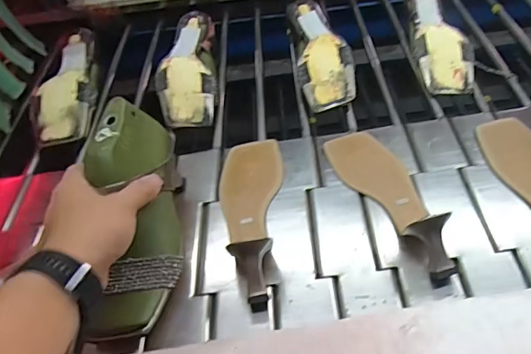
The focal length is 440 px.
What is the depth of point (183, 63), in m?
0.639
